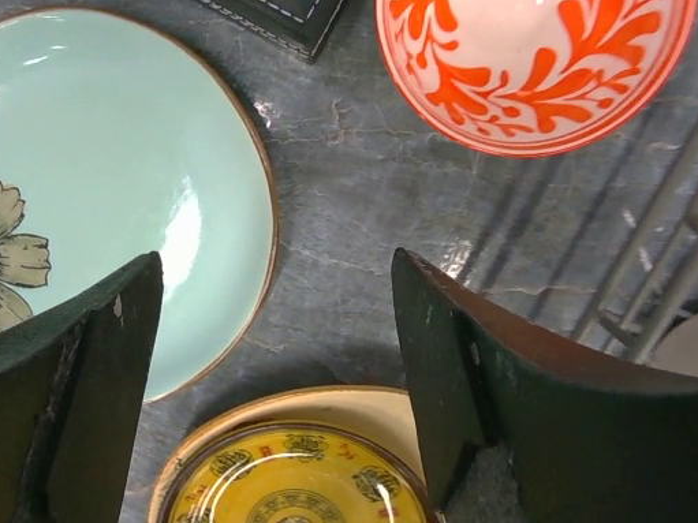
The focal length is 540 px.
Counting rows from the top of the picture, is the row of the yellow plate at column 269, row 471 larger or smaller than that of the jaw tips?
Larger
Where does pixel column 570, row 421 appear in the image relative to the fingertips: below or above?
Below
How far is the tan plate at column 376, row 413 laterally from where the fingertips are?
Right 0.048 metres
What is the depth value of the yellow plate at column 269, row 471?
0.279 metres
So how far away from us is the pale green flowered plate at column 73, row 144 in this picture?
0.268 metres
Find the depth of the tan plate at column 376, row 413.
0.262 metres
